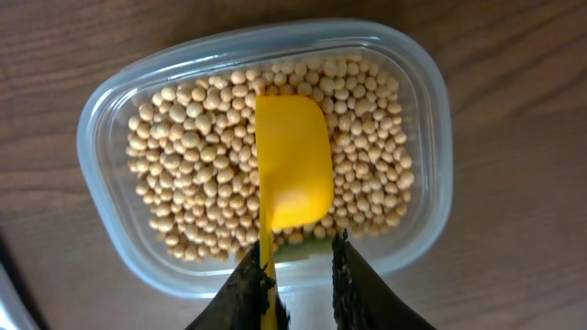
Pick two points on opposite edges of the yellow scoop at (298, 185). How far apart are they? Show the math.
Real size ≈ 3.3 cm
Opposite edges: (260, 187), (332, 185)
Size in the image = sqrt((332 - 260)^2 + (187 - 185)^2) = 72 px
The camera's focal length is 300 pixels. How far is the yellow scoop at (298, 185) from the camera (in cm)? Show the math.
Depth = focal length * real size / size in the image = 300 * 3.3 / 72 = 13.8 cm
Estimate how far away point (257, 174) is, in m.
0.15
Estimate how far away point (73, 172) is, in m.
0.21
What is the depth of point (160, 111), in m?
0.14
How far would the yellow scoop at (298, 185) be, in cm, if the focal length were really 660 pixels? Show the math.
Depth = focal length * real size / size in the image = 660 * 3.3 / 72 = 30.2 cm
